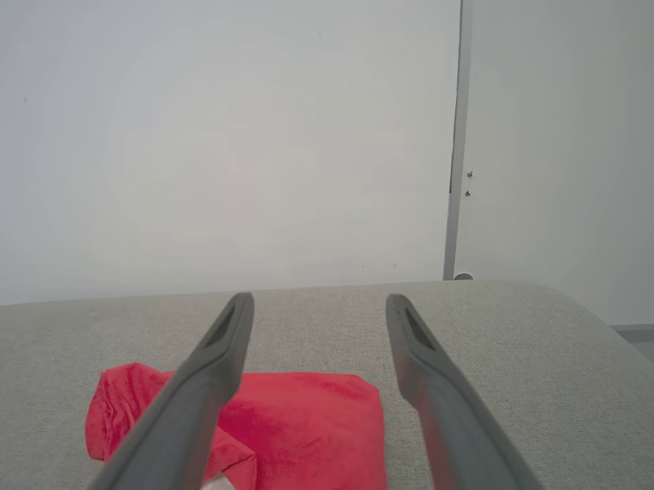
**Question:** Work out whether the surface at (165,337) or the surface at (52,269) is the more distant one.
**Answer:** I'd go with the surface at (52,269).

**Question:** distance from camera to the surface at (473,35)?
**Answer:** 571 mm, roughly.

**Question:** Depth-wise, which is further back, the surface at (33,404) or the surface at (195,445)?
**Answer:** The surface at (33,404) is the more distant one.

